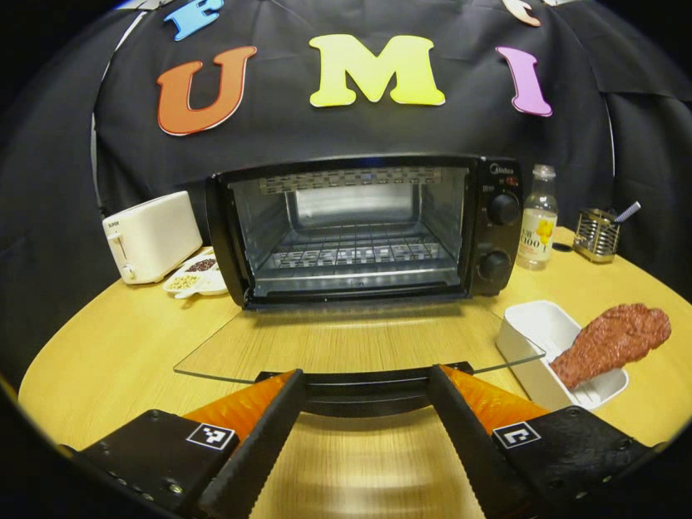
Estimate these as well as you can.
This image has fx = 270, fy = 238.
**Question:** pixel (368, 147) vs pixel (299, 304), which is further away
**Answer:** pixel (368, 147)

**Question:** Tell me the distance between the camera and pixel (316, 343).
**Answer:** 27.1 centimeters

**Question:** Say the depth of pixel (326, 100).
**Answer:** 52.4 centimeters

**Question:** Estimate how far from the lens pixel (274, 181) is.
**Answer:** 24.3 centimeters

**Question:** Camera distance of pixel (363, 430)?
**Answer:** 16.5 centimeters

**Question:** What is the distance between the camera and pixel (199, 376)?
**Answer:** 22.1 centimeters

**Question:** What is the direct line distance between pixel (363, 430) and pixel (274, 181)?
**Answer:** 26.0 centimeters

